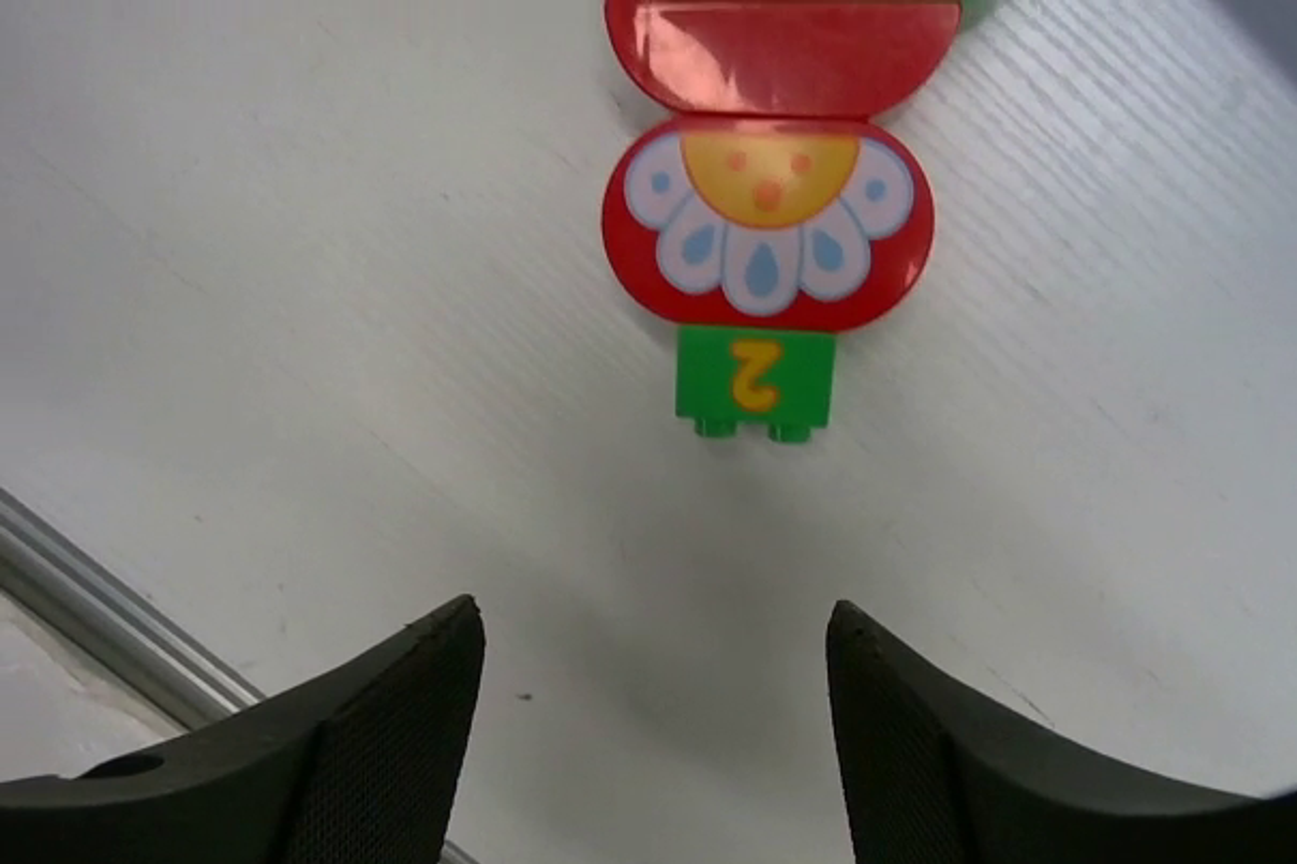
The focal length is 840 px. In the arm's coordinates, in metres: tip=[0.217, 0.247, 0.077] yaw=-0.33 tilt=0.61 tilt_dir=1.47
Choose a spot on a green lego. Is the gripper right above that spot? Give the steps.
Green lego: pixel (764, 376)
Going straight down, the gripper lands at: (705, 514)
Error right in the image ≈ 0.016 m
Error up in the image ≈ 0.039 m
Image right, in the arm's axes = (cos(yaw), sin(yaw)) = (cos(-0.33), sin(-0.33)) = (0.946, -0.324)
Image up, in the arm's axes = (-sin(yaw), cos(yaw)) = (0.324, 0.946)
Move = error right · image right + error up · image up = 0.016 · (0.946, -0.324) + 0.039 · (0.324, 0.946) = (0.028, 0.032) m
Target = tip + move = (0.217, 0.247) + (0.028, 0.032) = (0.245, 0.279) m
Length of the move = √(0.028² + 0.032²) = 0.043 m
Lined up (within 0.02 m)? 0.043 ≥ 0.02, so no
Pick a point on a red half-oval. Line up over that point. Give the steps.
Red half-oval: pixel (783, 58)
Going straight down, the gripper lands at: (705, 514)
Error right in the image ≈ 0.019 m
Error up in the image ≈ 0.096 m
Image right, in the arm's axes = (cos(yaw), sin(yaw)) = (cos(-0.33), sin(-0.33)) = (0.946, -0.324)
Image up, in the arm's axes = (-sin(yaw), cos(yaw)) = (0.324, 0.946)
Move = error right · image right + error up · image up = 0.019 · (0.946, -0.324) + 0.096 · (0.324, 0.946) = (0.049, 0.085) m
Target = tip + move = (0.217, 0.247) + (0.049, 0.085) = (0.266, 0.332) m
Length of the move = √(0.049² + 0.085²) = 0.098 m
Lined up before moving (within 0.02 m)? 0.098 ≥ 0.02, so no
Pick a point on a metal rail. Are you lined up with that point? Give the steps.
Metal rail: pixel (50, 577)
Going straight down, the gripper lands at: (705, 514)
Error right in the image ≈ -0.200 m
Error up in the image ≈ -0.029 m
Image right, in the arm's axes = (cos(yaw), sin(yaw)) = (cos(-0.33), sin(-0.33)) = (0.946, -0.324)
Image up, in the arm's axes = (-sin(yaw), cos(yaw)) = (0.324, 0.946)
Move = error right · image right + error up · image up = -0.200 · (0.946, -0.324) + (-0.029) · (0.324, 0.946) = (-0.199, 0.037) m
Target = tip + move = (0.217, 0.247) + (-0.199, 0.037) = (0.018, 0.284) m
Length of the move = √((-0.199)² + 0.037²) = 0.202 m
Lined up (within 0.02 m)? 0.202 ≥ 0.02, so no
